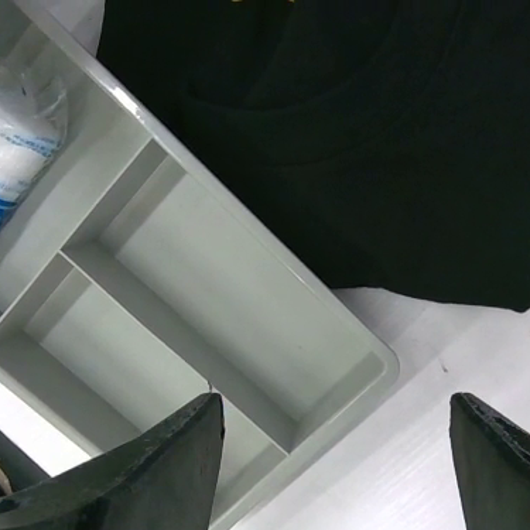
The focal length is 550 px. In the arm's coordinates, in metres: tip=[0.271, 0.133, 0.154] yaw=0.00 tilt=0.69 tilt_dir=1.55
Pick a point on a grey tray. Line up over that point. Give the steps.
Grey tray: pixel (134, 293)
Spot straight below the gripper: (333, 322)
Offset right in the picture ≈ -0.096 m
Offset up in the picture ≈ 0.017 m
Picture right, in the arm's axes = (cos(yaw), sin(yaw)) = (cos(0.00), sin(0.00)) = (1.000, 0.000)
Picture up, in the arm's axes = (-sin(yaw), cos(yaw)) = (0.000, 1.000)
Move = offset right · picture right + offset up · picture up = -0.096 · (1.000, 0.000) + 0.017 · (0.000, 1.000) = (-0.096, 0.017) m
Goal = tip + move = (0.271, 0.133) + (-0.096, 0.017) = (0.175, 0.150) m
Length of the move = √((-0.096)² + 0.017²) = 0.097 m
Lined up before the move (within 0.02 m)? 0.097 ≥ 0.02, so no
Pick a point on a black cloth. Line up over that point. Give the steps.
Black cloth: pixel (402, 137)
Spot straight below the gripper: (333, 322)
Offset right in the picture ≈ 0.029 m
Offset up in the picture ≈ 0.085 m
Picture right, in the arm's axes = (cos(yaw), sin(yaw)) = (cos(0.00), sin(0.00)) = (1.000, 0.000)
Picture up, in the arm's axes = (-sin(yaw), cos(yaw)) = (0.000, 1.000)
Move = offset right · picture right + offset up · picture up = 0.029 · (1.000, 0.000) + 0.085 · (0.000, 1.000) = (0.029, 0.085) m
Goal = tip + move = (0.271, 0.133) + (0.029, 0.085) = (0.300, 0.218) m
Length of the move = √(0.029² + 0.085²) = 0.090 m
Lined up before the move (within 0.02 m)? 0.090 ≥ 0.02, so no
